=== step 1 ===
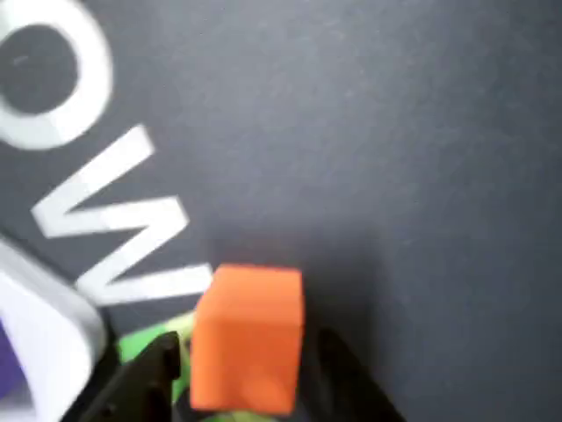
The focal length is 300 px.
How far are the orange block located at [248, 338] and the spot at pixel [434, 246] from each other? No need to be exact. That's roughly 6 cm.
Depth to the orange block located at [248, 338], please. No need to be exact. About 7 cm from the camera.
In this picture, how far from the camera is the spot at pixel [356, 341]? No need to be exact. Somewhere near 10 cm.
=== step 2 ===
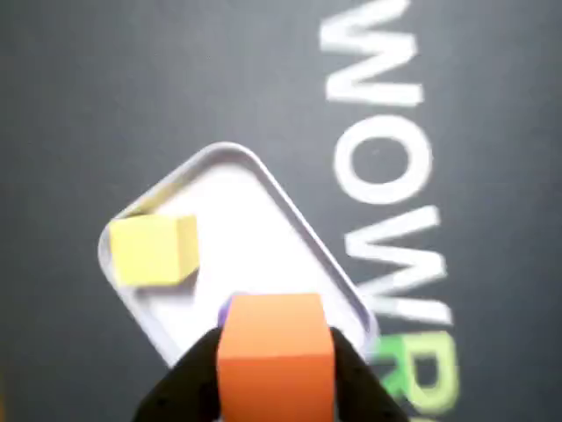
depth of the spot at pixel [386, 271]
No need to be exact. Depth: 14 cm.
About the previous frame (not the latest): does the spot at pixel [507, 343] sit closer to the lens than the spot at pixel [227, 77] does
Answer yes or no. no
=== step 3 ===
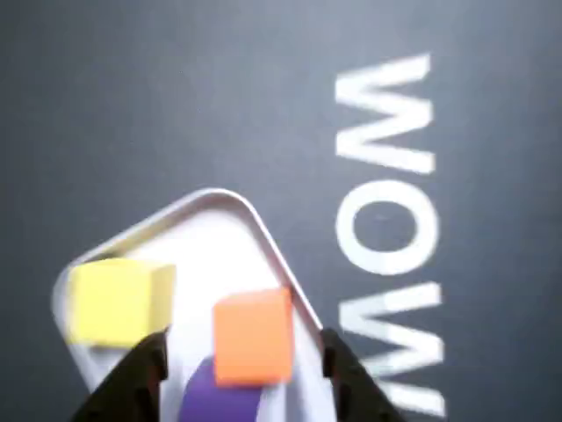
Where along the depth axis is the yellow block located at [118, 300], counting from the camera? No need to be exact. Estimated at 11 cm.
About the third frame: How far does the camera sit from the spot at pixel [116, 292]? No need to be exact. It's roughly 11 cm from the lens.
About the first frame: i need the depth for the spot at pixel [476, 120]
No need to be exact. Somewhere near 8 cm.
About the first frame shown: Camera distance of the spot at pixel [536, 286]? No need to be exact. I'd say 9 cm.
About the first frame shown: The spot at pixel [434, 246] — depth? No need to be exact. Estimated at 9 cm.
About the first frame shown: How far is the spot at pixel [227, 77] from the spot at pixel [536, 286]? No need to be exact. Somewhere around 11 cm.
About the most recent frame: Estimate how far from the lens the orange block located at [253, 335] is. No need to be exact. Roughly 10 cm.
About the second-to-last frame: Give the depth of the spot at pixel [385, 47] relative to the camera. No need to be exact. The camera is 14 cm from the spot at pixel [385, 47].
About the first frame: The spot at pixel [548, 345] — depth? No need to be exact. It's roughly 10 cm from the lens.
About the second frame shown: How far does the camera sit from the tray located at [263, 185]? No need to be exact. Roughly 15 cm.
